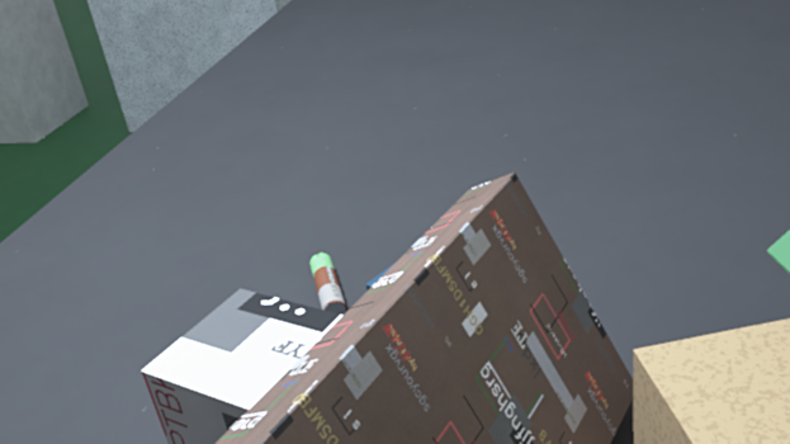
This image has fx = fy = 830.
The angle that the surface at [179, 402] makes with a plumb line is 0°.
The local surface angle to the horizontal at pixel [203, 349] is 0°.
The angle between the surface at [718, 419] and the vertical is 90°.
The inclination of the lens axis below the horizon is 29°.
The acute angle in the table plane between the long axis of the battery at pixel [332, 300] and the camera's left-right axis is 77°.
